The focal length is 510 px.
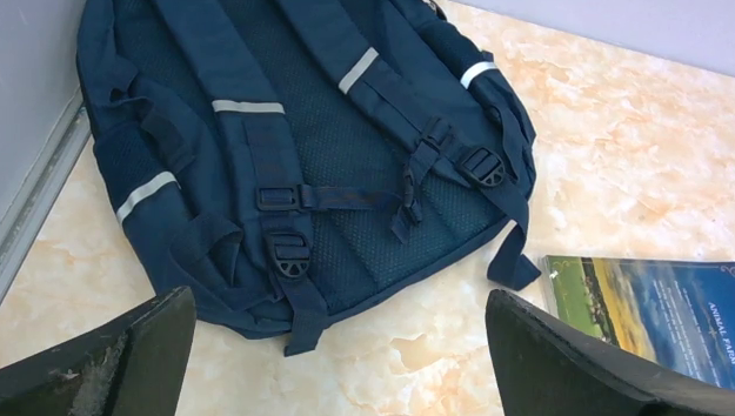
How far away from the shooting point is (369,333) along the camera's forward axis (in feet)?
1.357

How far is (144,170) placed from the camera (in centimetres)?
38.1

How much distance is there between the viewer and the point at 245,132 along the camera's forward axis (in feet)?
1.360

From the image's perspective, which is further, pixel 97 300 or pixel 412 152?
pixel 412 152

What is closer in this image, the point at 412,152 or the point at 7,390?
the point at 7,390

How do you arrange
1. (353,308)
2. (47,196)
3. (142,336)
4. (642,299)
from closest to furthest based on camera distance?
(142,336), (353,308), (47,196), (642,299)

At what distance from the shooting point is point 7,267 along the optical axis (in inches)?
15.05

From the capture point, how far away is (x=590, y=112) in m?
0.606

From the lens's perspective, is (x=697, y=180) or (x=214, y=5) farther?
(x=697, y=180)

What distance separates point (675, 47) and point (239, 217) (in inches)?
23.97

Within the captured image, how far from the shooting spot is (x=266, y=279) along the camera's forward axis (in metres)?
0.354

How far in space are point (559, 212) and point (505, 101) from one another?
0.406 ft

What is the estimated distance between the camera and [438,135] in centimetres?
44.8

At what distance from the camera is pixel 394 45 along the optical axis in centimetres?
51.1

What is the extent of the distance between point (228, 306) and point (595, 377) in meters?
0.293

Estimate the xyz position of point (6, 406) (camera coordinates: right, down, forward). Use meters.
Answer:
(-0.048, 0.026, 0.063)

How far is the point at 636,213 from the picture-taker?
54.2 cm

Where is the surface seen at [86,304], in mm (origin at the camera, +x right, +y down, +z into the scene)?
(-218, 75, 376)

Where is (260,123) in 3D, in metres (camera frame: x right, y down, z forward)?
(-0.089, -0.069, 0.422)

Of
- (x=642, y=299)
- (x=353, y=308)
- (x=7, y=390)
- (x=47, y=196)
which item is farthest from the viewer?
(x=642, y=299)

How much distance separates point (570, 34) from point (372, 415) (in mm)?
543

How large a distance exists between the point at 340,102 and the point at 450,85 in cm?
11.3

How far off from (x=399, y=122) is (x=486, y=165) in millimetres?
83
